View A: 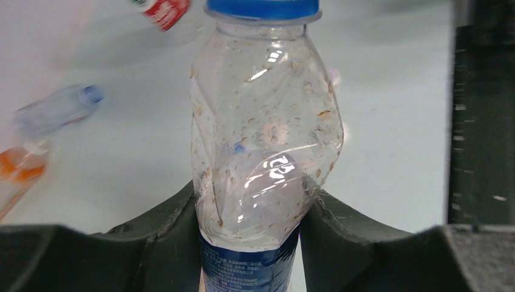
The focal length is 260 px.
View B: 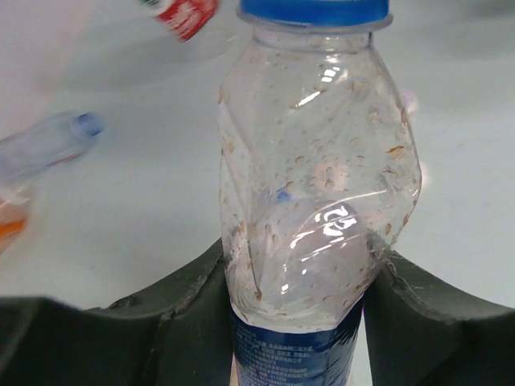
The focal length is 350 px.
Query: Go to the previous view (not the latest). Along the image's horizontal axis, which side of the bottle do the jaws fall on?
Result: right
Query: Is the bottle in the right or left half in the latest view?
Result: left
